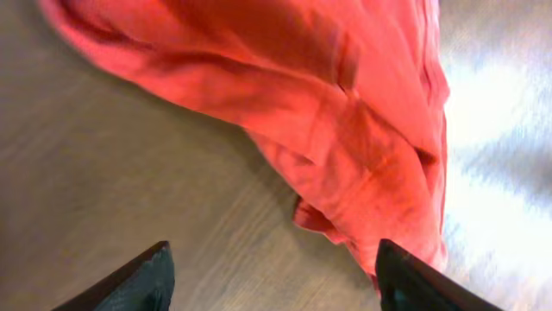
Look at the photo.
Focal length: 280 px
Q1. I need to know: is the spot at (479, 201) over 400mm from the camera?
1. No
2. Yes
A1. 1

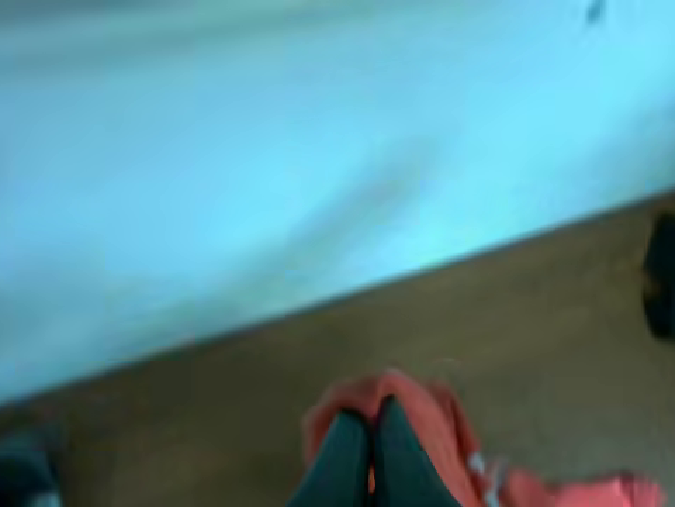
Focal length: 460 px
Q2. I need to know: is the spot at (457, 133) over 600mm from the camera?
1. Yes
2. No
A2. 2

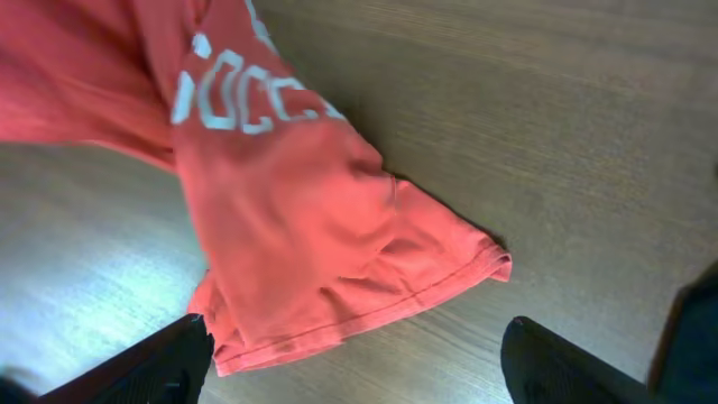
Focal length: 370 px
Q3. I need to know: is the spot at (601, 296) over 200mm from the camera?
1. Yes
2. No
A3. 1

